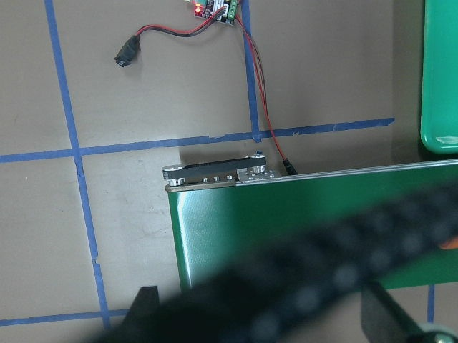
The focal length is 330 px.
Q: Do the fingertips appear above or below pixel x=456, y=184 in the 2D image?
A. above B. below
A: B
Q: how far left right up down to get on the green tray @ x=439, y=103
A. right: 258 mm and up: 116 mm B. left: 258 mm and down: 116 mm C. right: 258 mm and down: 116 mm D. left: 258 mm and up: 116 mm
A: A
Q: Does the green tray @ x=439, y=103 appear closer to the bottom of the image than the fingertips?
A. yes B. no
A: B
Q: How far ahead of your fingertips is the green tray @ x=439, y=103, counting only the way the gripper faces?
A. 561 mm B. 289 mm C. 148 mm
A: B
